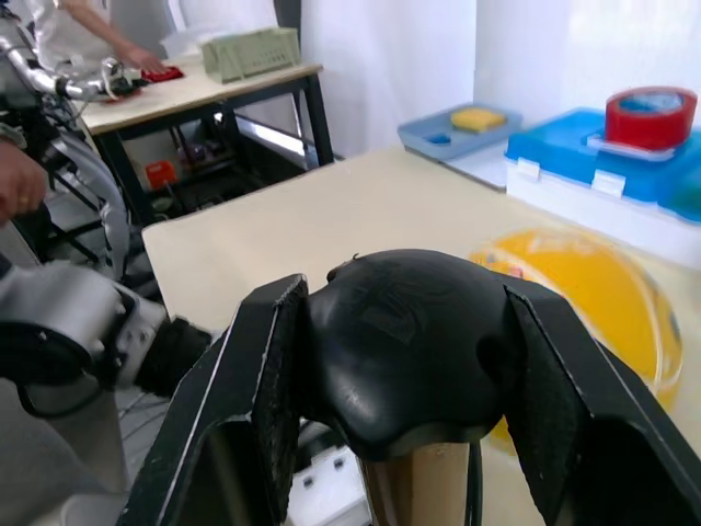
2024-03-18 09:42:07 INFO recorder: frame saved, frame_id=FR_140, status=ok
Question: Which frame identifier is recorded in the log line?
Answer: FR_140

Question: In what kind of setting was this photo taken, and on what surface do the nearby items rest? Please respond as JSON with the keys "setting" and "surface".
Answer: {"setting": "indoor workspace with robotic equipment", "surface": "pale beige tabletop"}

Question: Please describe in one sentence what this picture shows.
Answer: A black two-jawed gripper holds a rounded, glossy black object near a pale tabletop bearing a blue-lidded case, a roll of red tape and a yellow item, with other robotic equipment and a person at another table in the background.

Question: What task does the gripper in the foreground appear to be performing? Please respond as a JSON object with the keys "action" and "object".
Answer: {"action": "gripping or holding", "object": "rounded, glossy black item"}

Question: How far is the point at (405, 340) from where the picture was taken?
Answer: 0.071 m

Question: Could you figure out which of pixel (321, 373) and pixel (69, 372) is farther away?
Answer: Pixel (69, 372)

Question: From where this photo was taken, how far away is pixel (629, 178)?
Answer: 0.508 m

